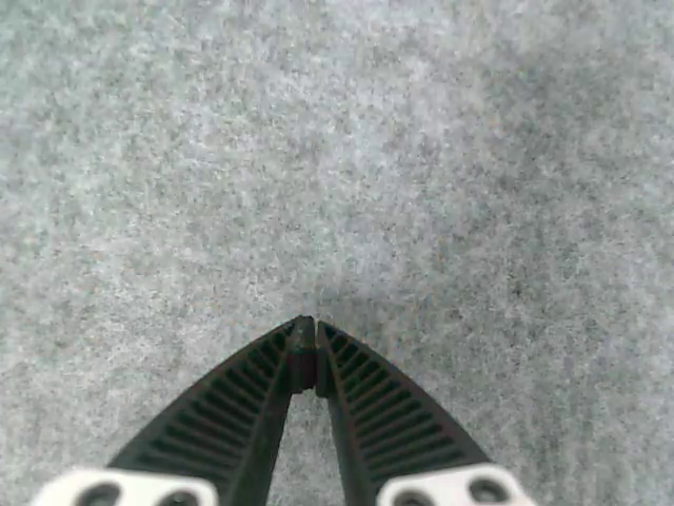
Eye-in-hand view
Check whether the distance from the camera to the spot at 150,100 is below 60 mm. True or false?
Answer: False
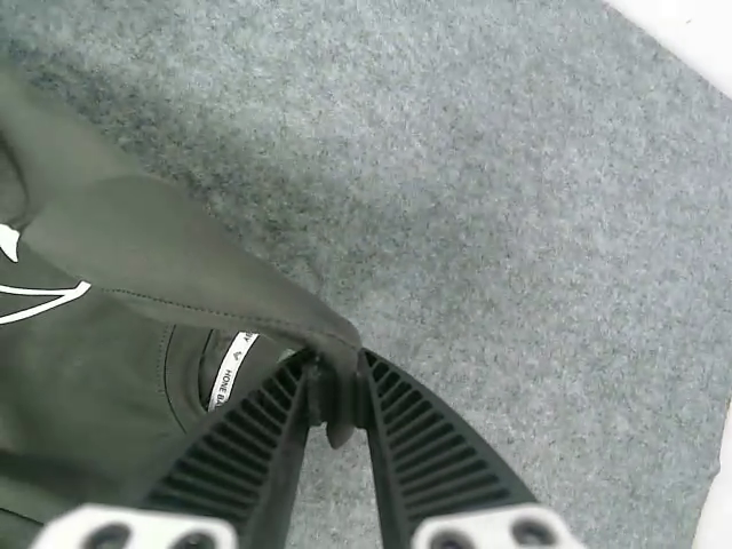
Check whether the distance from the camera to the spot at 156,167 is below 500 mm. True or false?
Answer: True
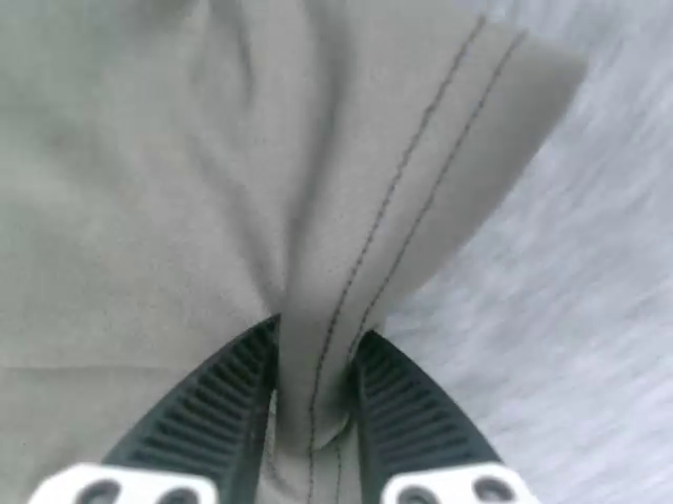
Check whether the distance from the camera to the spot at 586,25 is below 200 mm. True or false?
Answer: True
